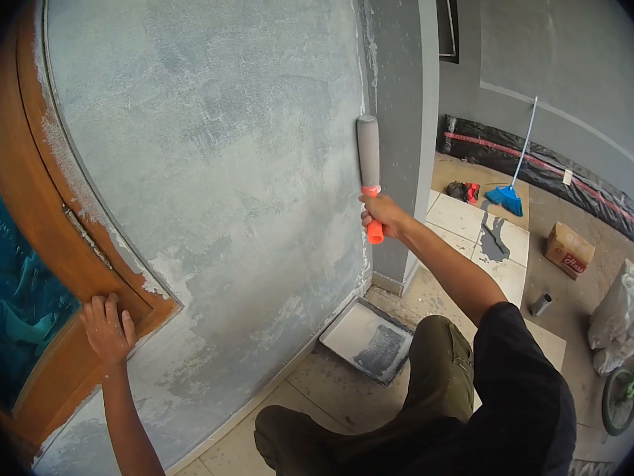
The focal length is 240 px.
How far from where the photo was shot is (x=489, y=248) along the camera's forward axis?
3.982 ft

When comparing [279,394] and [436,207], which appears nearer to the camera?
[279,394]

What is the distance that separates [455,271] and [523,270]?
1.21 m

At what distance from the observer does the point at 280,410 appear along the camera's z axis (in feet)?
2.07

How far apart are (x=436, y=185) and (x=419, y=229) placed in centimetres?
157.9

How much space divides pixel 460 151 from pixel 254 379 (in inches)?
95.43

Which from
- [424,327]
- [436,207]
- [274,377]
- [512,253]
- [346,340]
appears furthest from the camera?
[436,207]

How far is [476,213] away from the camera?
146.0 centimetres

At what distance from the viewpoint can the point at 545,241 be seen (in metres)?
1.21

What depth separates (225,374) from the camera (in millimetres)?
609

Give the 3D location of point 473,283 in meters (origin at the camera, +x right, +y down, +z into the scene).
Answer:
(0.276, 0.082, 0.363)

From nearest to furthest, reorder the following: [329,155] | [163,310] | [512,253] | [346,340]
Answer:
1. [163,310]
2. [329,155]
3. [346,340]
4. [512,253]

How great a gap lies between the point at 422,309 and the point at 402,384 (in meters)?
0.37

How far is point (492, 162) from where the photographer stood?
1.80 m

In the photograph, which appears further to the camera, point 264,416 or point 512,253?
point 512,253

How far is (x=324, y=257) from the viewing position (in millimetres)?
757

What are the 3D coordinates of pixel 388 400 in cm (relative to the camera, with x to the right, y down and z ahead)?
(27.5, 63.7, 77.0)

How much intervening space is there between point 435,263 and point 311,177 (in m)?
0.34

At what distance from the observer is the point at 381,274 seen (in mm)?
1072

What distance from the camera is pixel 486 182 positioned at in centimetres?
162.1

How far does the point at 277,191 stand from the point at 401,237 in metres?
0.28

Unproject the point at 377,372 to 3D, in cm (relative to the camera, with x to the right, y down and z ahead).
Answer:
(23.4, 53.1, 83.3)

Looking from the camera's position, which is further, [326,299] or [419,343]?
[326,299]
